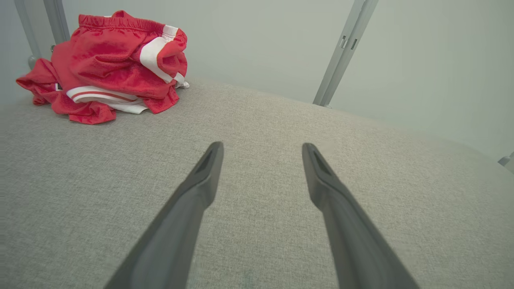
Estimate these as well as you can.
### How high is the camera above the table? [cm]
19.5 cm

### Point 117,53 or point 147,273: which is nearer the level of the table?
point 117,53

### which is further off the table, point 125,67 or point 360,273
point 360,273

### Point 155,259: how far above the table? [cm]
13.1 cm

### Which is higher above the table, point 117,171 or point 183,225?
point 183,225

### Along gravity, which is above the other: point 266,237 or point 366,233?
point 366,233

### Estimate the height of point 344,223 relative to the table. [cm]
13.7 cm

